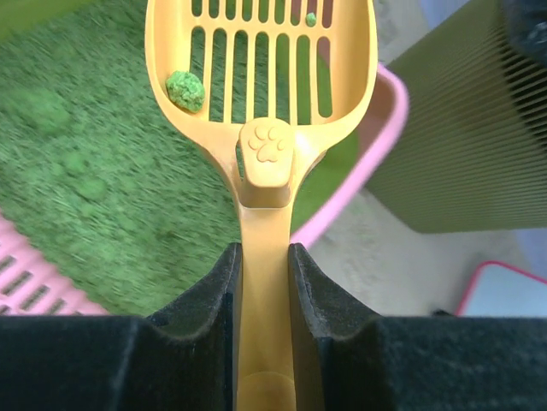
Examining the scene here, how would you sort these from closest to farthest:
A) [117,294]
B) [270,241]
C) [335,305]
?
[335,305]
[270,241]
[117,294]

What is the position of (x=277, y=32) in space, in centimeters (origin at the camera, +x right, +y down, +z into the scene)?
(0.2, -8.9, 19.2)

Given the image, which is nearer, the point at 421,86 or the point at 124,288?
the point at 124,288

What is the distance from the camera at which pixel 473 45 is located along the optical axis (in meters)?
0.303

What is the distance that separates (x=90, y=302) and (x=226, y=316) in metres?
0.184

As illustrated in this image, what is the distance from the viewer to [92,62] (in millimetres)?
297

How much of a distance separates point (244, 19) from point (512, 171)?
0.251m

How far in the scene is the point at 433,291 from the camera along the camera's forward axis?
48.2cm

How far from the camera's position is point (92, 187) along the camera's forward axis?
0.932ft

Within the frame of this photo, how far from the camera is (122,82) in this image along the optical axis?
0.309m

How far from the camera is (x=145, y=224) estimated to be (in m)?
0.302

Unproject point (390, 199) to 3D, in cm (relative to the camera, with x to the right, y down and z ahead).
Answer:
(14.0, -0.6, 44.7)

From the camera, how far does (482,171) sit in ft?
1.080

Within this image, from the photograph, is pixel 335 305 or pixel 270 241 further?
pixel 270 241

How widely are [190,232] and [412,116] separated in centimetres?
23.4

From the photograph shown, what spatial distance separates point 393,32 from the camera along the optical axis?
53.8cm

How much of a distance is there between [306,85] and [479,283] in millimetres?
426
